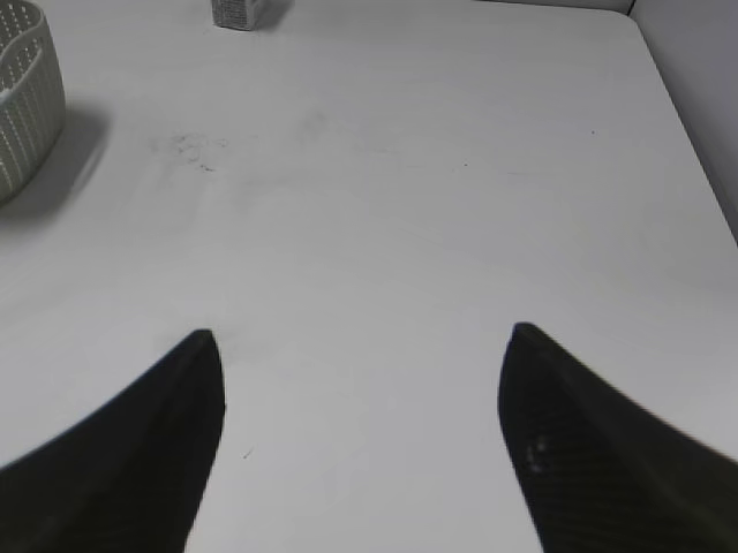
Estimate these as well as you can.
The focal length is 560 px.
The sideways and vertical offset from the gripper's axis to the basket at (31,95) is 22.1 cm left and 1.2 cm up.
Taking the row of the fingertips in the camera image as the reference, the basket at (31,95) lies above it.
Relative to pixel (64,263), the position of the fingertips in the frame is lower.
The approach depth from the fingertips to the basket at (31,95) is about 30.4 cm.
